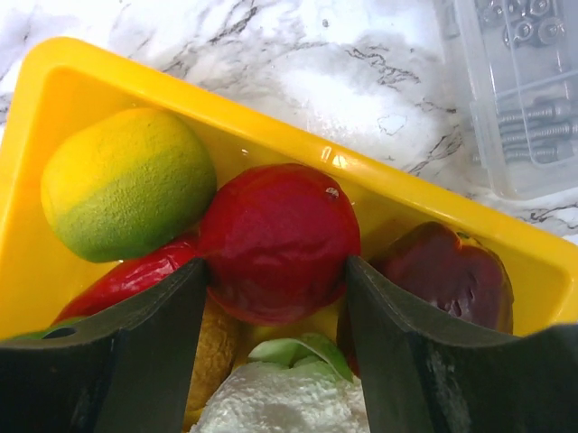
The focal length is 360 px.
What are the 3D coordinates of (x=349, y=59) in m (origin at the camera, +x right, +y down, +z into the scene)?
(0.031, -0.085, 0.190)

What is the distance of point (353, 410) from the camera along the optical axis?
0.16 meters

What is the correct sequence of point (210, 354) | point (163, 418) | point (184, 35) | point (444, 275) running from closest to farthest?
point (163, 418), point (444, 275), point (210, 354), point (184, 35)

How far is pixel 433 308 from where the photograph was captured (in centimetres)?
8.9

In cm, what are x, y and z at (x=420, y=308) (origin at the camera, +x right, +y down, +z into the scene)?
(3.2, 2.3, 8.8)

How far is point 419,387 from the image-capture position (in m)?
0.07

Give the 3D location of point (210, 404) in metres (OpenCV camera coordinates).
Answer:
(-0.037, 0.087, 0.164)

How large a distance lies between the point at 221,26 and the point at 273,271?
139 millimetres

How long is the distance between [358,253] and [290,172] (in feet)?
0.15

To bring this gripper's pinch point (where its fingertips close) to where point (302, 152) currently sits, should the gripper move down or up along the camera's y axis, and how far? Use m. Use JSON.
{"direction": "up", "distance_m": 0.046}

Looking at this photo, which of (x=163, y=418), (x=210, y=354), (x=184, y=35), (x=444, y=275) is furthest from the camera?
(x=184, y=35)

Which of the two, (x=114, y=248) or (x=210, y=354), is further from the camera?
(x=210, y=354)

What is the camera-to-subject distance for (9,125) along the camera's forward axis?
0.459ft

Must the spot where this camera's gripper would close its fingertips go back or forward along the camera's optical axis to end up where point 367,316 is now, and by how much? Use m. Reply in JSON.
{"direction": "back", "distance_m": 0.034}

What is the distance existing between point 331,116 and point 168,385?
0.497ft

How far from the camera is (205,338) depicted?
0.552ft

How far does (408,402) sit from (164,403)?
6.6 cm

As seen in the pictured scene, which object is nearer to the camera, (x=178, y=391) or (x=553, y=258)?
(x=178, y=391)

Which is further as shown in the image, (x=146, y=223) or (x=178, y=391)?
(x=146, y=223)

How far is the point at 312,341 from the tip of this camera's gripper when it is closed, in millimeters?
44

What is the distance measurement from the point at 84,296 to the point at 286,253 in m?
0.12

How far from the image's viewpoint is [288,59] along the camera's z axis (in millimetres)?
191

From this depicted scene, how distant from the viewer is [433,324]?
0.08m

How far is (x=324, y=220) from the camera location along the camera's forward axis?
0.14 meters

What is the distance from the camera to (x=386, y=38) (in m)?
0.19

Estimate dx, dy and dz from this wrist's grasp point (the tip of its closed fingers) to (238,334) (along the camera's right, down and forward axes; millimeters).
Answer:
(-22, 41, 37)

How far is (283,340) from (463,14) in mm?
191
